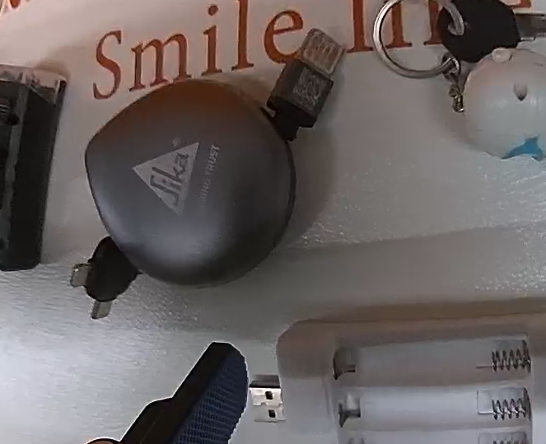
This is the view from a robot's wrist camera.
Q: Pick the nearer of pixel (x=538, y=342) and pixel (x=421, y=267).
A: pixel (x=538, y=342)
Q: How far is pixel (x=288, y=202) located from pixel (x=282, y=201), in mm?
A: 3
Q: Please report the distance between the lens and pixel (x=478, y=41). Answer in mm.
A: 118
